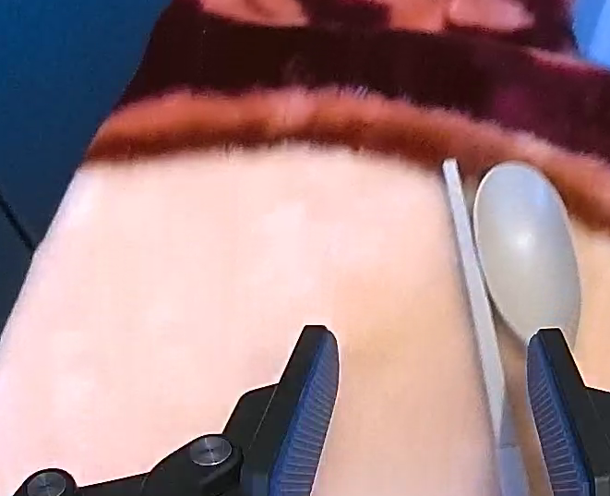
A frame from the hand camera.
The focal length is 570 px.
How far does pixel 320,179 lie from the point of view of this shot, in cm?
Approx. 17.0 centimeters.
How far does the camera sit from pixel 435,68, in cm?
Approx. 19.5 centimeters.
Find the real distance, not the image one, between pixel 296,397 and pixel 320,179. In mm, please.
Approx. 88 millimeters.
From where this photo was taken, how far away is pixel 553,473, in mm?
Approx. 87 millimeters.
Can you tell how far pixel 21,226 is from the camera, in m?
Approx. 0.571 meters.
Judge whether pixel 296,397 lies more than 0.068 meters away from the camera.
Yes.
